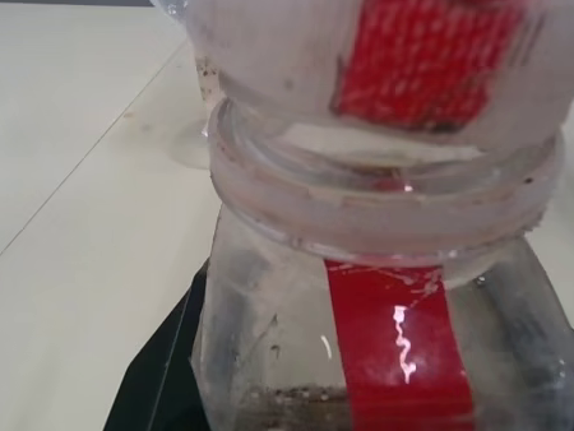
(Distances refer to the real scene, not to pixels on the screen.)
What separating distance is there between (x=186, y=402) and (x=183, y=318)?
13mm

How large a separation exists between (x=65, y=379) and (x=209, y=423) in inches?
7.04

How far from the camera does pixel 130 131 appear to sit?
373 millimetres

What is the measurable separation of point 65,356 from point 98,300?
33 mm

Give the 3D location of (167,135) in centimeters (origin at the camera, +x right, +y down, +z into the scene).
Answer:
(-8.6, -5.8, 36.7)

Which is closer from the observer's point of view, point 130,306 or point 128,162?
point 130,306

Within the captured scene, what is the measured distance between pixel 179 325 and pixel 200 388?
0.01 meters

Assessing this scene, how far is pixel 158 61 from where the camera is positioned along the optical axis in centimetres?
46.8

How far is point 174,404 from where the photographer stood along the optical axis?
6.1 centimetres

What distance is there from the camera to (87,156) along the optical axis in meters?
0.35

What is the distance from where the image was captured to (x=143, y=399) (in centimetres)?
6.2

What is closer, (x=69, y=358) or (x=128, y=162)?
(x=69, y=358)

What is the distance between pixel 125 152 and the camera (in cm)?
35.2

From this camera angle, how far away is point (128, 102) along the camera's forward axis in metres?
0.41

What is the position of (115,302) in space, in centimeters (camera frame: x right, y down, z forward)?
(-8.3, 4.2, 24.8)

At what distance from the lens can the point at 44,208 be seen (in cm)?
30.7
